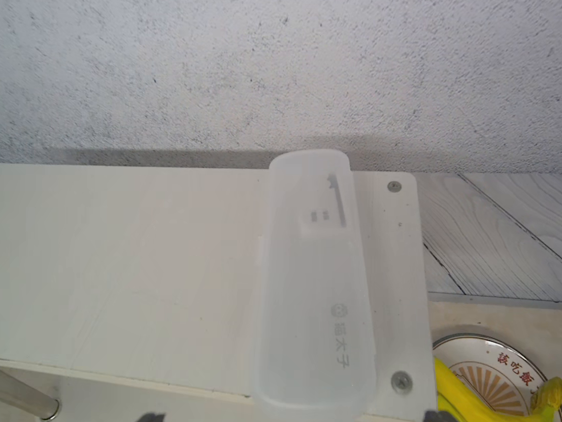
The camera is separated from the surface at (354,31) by 349 millimeters.
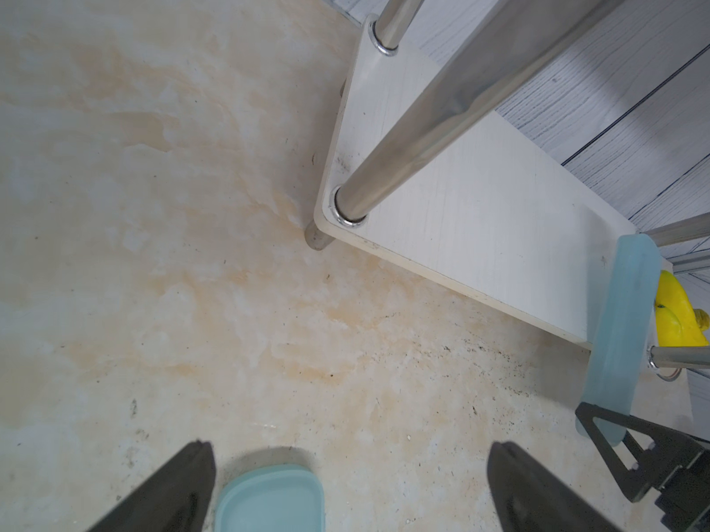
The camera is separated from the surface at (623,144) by 466 millimeters.
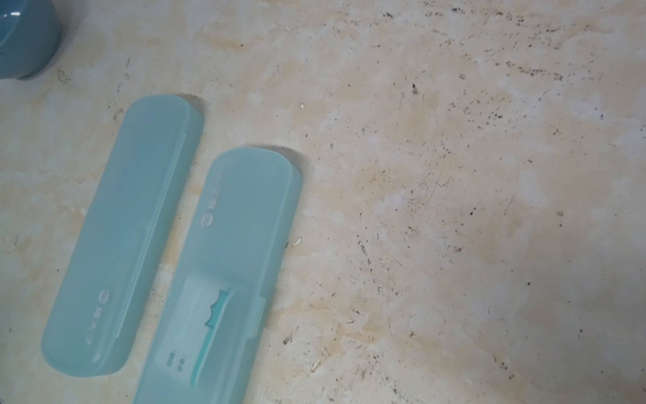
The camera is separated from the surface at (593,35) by 201 millimeters.
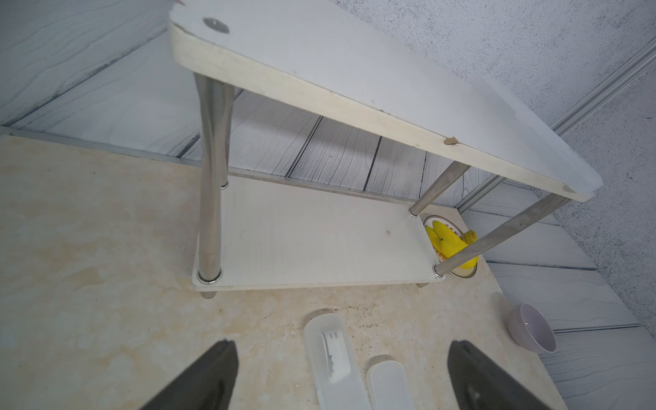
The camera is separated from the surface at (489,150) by 216 millimeters.
